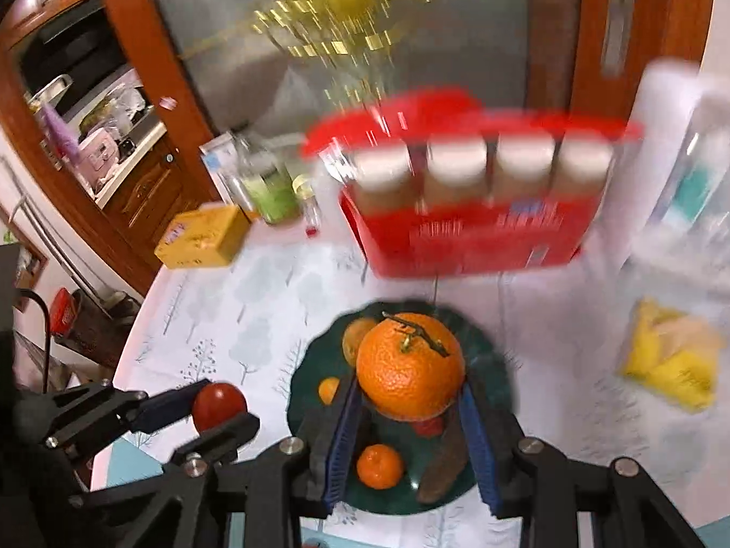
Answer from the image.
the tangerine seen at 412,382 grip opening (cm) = 3.8
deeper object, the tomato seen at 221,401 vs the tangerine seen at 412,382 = tomato
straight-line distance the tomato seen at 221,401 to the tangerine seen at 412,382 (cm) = 10.9
